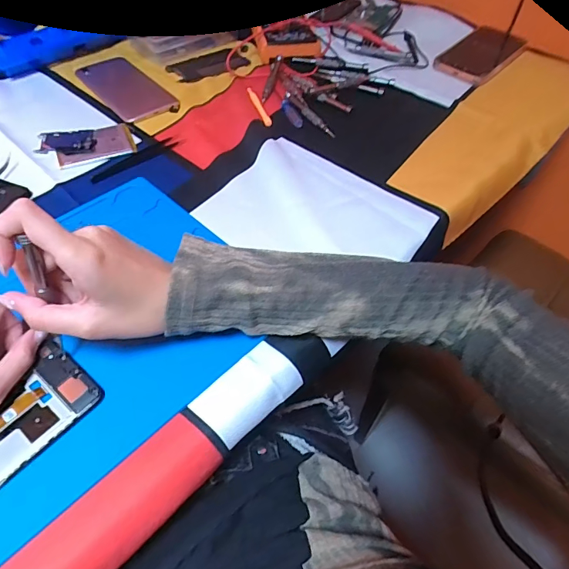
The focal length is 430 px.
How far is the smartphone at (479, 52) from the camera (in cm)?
63.6
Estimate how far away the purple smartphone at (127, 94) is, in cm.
54.9
